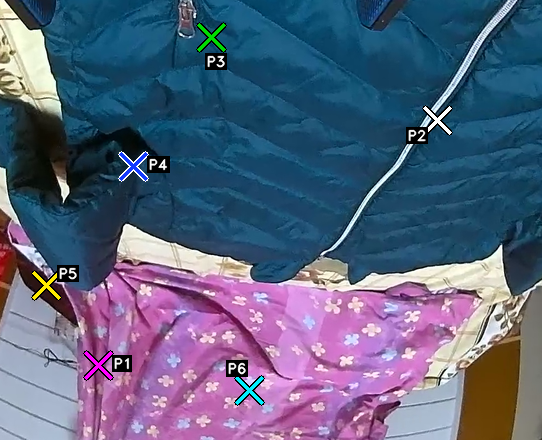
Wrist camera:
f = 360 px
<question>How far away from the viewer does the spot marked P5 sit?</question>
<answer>Along the camera's viewing axis, the spot marked P5 is 40.3 in out.</answer>
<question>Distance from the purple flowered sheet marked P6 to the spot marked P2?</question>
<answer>The distance of the spot marked P2 from the purple flowered sheet marked P6 is about 38.6 in.</answer>
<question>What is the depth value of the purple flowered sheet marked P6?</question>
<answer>Seen from the camera, the purple flowered sheet marked P6 lies at a depth of 39.7 in.</answer>
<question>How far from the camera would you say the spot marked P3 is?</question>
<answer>The camera depth at the spot marked P3 is 7.2 in.</answer>
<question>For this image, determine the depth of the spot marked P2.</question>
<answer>Measured from the camera, the spot marked P2 is 9.5 in away.</answer>
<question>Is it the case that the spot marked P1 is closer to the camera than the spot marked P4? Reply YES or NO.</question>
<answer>NO</answer>
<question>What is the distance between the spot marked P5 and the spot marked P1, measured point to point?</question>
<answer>The spot marked P5 and the spot marked P1 are 13.3 in apart.</answer>
